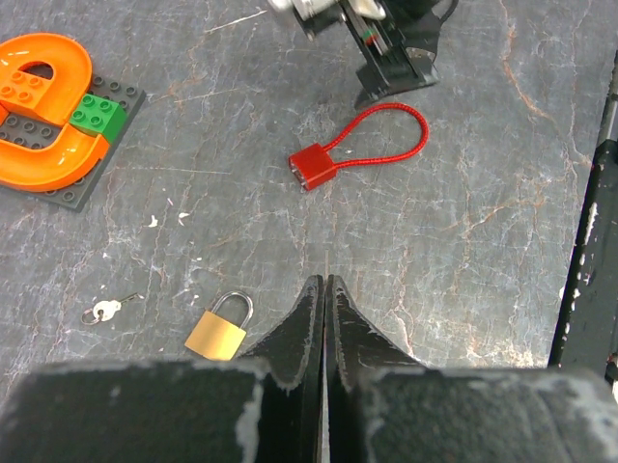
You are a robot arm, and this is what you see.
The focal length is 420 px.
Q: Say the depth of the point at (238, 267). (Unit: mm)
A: 350mm
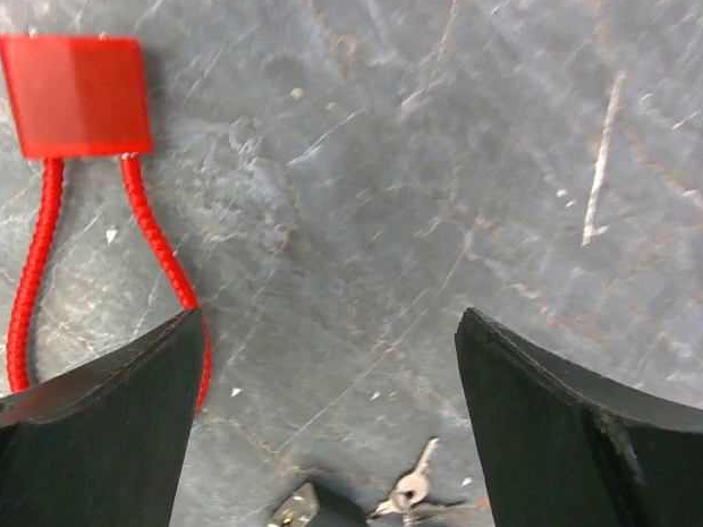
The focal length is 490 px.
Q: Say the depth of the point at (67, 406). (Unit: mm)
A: 75mm
